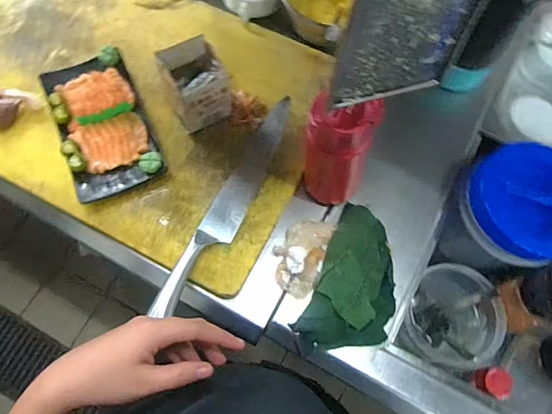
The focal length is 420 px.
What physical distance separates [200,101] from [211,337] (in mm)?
305

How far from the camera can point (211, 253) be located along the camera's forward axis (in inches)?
20.91

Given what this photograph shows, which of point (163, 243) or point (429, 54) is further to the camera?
point (163, 243)

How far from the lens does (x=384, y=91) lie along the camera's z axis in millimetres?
384

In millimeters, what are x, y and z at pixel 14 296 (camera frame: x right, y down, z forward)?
(-905, 311, 1392)

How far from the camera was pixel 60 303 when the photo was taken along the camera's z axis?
1388mm

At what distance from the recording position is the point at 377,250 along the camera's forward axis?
53.8 centimetres

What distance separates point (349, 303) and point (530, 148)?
33.7 centimetres

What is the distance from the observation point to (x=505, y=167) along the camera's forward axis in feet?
1.908

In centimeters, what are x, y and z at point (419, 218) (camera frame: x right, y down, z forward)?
(19.1, 1.5, 57.0)

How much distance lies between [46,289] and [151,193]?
1.077m

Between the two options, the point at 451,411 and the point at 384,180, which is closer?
the point at 451,411

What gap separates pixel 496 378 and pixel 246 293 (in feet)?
1.268

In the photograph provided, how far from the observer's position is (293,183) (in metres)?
0.574

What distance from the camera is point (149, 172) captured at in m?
0.541

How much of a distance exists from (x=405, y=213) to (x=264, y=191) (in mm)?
192

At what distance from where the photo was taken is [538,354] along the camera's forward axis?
0.689m

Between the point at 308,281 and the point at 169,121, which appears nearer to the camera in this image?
the point at 308,281

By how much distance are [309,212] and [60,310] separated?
1170 millimetres

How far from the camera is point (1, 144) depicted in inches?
22.70

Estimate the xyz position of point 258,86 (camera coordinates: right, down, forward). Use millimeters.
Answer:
(-28, -184, 636)

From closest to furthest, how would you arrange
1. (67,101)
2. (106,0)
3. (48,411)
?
(48,411), (67,101), (106,0)

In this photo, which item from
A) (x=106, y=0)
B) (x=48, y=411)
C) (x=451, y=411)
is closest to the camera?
(x=48, y=411)
